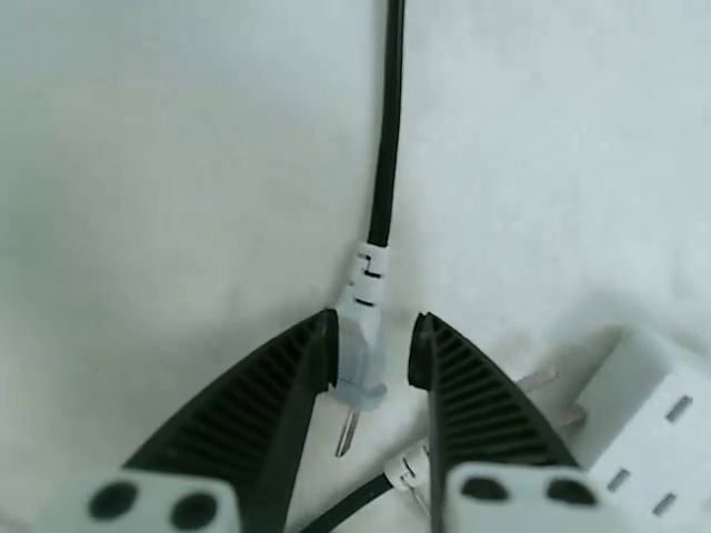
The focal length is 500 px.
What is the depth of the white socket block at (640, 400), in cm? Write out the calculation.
Physical span ≈ 4.5 cm
Endpoints: (640, 334), (640, 509)
Span in pixels = 509 - 334 = 175 px
Distance = focal length · physical span / span in pixels = 500 · 4.5 / 175 = 12.9 cm
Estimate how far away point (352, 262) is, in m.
0.14
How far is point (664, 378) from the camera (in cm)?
11.9
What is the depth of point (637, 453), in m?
0.13
